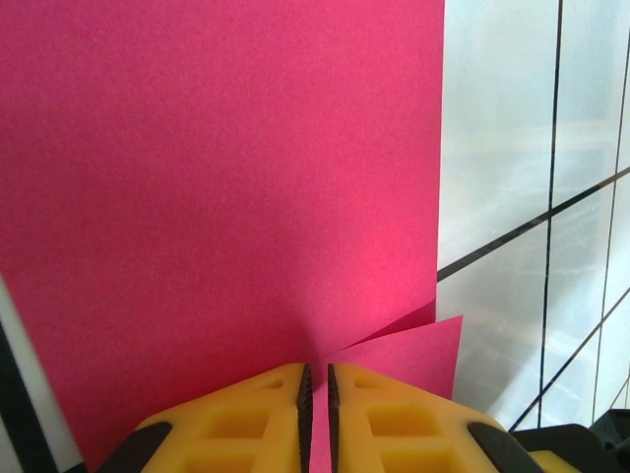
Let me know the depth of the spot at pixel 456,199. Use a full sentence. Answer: From the lens, the spot at pixel 456,199 is about 12.7 cm away.
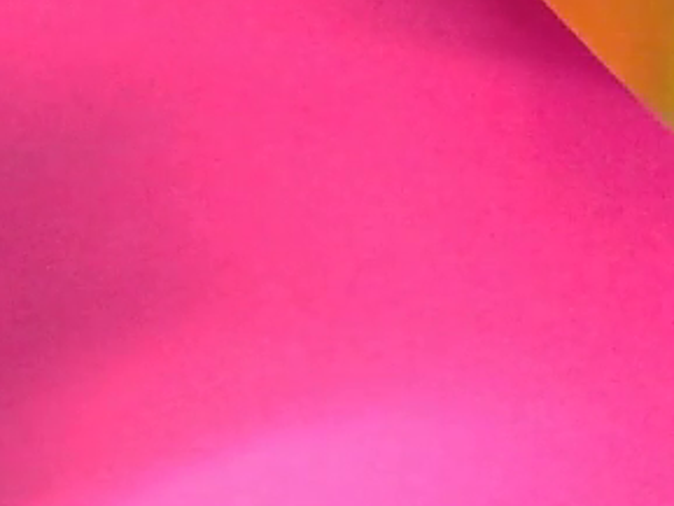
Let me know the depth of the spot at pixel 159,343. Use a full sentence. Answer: From the lens, the spot at pixel 159,343 is about 12.7 cm away.
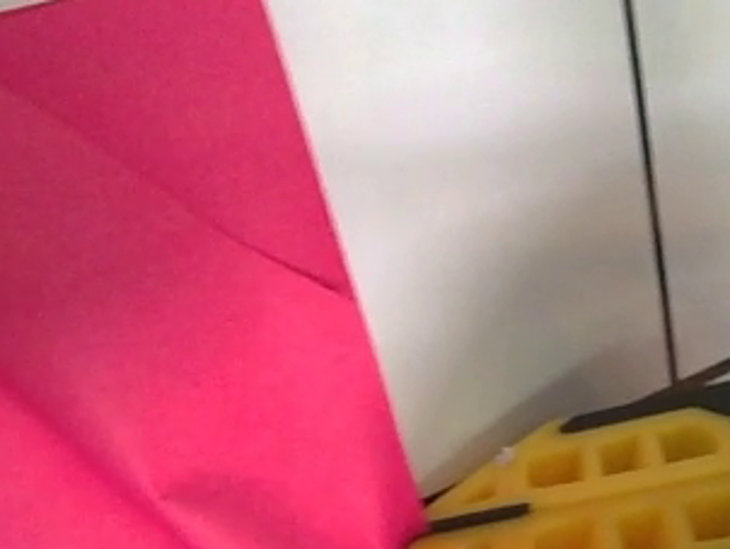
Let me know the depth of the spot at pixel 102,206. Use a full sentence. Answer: From the lens, the spot at pixel 102,206 is about 13.9 cm away.
